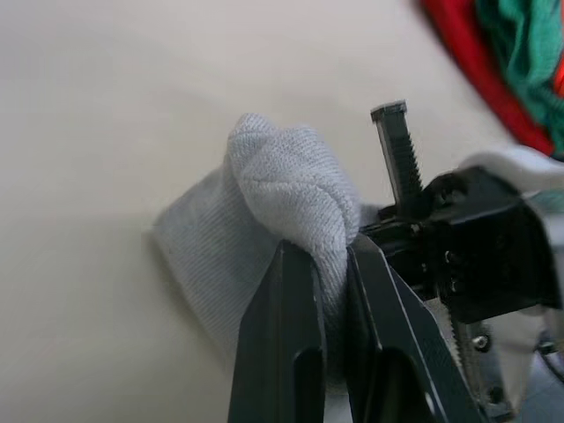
Query: So how far is the spot at (336, 340) from the grey socks @ (282, 189)?
Result: 34 mm
Query: Find the depth of the spot at (434, 201).
Result: 152 mm
Query: What's the distance from my viewpoint to the spot at (487, 355)?
Result: 131 mm
